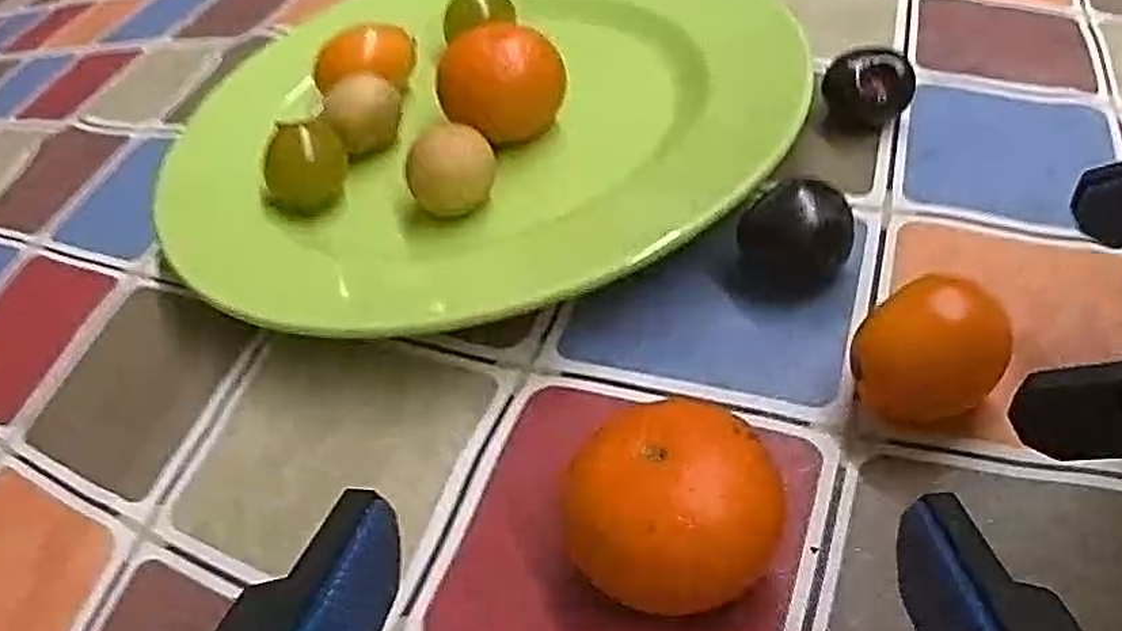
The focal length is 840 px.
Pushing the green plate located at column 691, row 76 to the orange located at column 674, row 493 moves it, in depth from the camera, closer
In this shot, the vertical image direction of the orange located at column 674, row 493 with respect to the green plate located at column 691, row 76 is down.
